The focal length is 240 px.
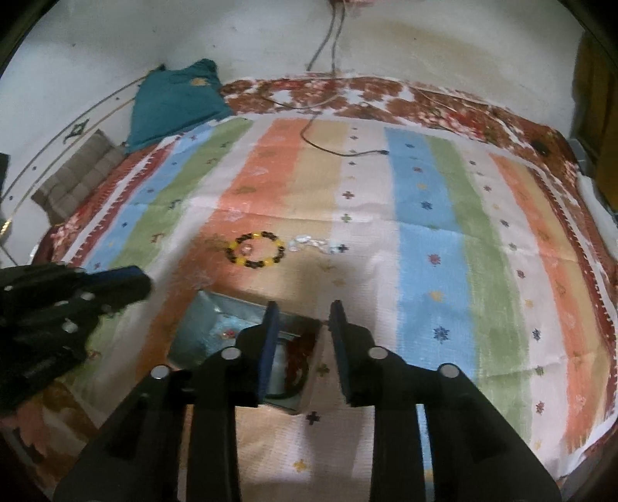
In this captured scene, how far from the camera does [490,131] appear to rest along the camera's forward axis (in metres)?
0.570

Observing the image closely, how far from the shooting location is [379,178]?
0.428 meters

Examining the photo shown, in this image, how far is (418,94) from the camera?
26.07 inches

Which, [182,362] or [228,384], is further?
[182,362]

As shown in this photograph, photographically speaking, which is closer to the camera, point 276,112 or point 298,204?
point 298,204

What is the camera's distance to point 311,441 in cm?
18.3

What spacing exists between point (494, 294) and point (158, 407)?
1.281 ft

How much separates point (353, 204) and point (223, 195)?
0.779 feet

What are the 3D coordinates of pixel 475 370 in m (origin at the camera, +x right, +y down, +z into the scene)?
(0.203, 0.144, 0.210)

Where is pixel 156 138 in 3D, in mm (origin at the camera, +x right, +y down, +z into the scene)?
(-521, -391, 621)

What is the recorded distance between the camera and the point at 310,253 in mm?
335

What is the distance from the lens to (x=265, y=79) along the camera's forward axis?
813mm

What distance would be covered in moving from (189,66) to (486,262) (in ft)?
4.300

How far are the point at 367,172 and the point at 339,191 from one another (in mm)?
86

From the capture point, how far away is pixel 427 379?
6.3 centimetres

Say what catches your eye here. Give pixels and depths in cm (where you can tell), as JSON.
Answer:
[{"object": "bracelet", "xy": [255, 249]}, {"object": "box", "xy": [216, 321], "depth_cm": 26.7}]

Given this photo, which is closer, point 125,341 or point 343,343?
point 343,343

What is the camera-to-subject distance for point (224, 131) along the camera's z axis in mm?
599
